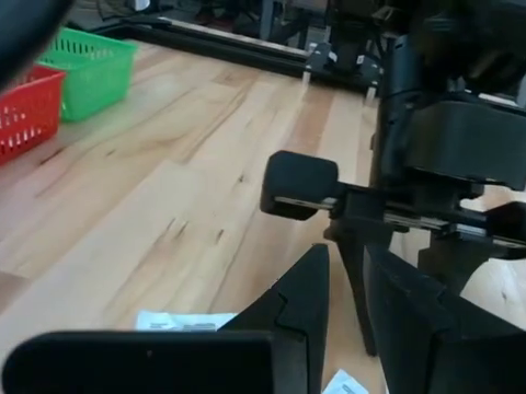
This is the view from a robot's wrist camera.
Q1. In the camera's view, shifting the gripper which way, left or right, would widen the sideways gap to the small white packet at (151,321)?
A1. Right

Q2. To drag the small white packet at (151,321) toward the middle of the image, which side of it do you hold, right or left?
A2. Right

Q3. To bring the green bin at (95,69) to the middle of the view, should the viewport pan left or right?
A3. Left

